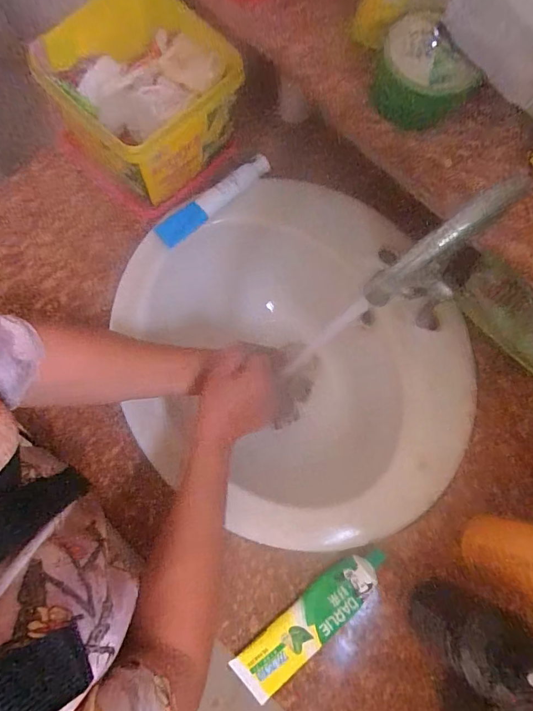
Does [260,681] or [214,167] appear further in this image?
[214,167]

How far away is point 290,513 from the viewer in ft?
1.620

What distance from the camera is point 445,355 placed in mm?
546

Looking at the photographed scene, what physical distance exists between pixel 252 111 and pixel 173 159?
15.1 centimetres

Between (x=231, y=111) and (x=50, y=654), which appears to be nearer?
(x=50, y=654)

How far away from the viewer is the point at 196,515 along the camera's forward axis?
1.241 ft

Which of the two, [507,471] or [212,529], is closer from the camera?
[212,529]

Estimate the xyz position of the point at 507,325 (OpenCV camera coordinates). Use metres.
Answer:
(0.318, -0.036, 0.571)

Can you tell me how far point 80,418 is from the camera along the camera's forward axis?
1.662ft

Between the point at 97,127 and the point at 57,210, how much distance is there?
0.485 feet

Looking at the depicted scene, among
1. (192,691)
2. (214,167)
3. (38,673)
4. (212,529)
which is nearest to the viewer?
(38,673)

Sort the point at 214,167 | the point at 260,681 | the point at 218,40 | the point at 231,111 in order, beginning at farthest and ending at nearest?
the point at 214,167 → the point at 231,111 → the point at 218,40 → the point at 260,681

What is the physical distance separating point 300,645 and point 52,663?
34.6 cm

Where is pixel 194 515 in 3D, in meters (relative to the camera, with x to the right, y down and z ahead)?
(-0.067, 0.150, 0.377)

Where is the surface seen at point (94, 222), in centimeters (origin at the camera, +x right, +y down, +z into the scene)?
(-24.1, -18.1, 58.9)

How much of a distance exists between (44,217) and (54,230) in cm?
2.5

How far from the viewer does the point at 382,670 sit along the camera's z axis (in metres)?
0.466

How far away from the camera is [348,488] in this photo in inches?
19.86

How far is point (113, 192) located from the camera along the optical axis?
1.938 ft

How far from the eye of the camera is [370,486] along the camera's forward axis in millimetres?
496

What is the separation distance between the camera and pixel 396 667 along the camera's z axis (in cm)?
46.8

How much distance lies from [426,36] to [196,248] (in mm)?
332
